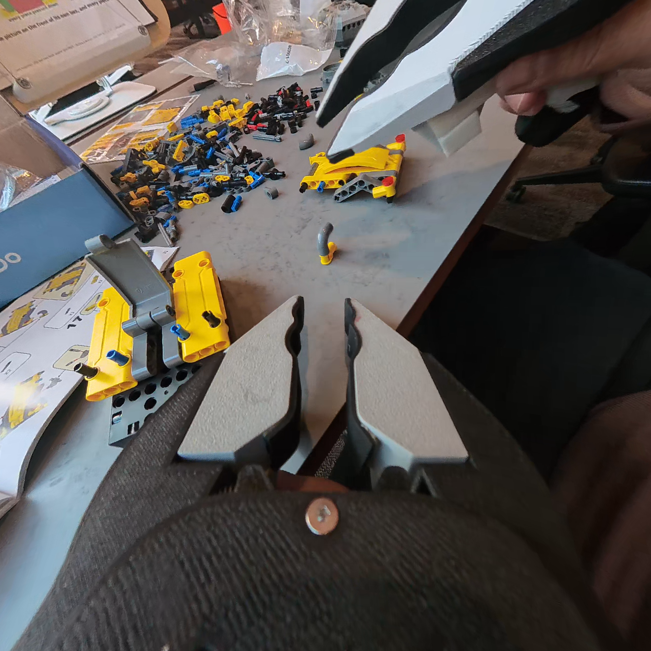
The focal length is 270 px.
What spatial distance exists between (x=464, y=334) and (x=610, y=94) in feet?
0.574

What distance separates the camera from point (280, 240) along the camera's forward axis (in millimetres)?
215

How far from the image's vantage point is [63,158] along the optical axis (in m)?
0.305

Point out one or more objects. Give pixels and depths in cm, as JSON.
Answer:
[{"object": "black perforated block", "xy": [149, 400], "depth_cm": 13.3}, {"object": "yellow connector", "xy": [328, 258], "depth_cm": 19.0}, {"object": "flat yellow assembly", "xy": [352, 172], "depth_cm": 21.9}, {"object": "grey table", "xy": [380, 254], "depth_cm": 18.9}]

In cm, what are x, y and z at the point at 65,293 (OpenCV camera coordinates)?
(-21.3, -2.6, 22.4)

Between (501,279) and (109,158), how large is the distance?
50.3 cm

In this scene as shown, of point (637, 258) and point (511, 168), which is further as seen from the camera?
point (637, 258)

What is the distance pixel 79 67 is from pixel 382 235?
1.693 ft

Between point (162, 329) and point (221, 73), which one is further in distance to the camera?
point (221, 73)

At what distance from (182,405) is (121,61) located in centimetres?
60.7

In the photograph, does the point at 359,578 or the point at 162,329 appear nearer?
the point at 359,578

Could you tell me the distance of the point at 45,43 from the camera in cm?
36.3

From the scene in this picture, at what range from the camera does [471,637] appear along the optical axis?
0.123 feet

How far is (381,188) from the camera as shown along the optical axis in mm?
201

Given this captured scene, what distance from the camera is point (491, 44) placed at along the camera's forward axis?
9.8 cm

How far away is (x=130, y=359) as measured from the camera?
0.447 feet

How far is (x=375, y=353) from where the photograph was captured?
0.094 meters

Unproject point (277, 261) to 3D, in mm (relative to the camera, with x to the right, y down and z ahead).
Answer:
(-36, -48, 204)
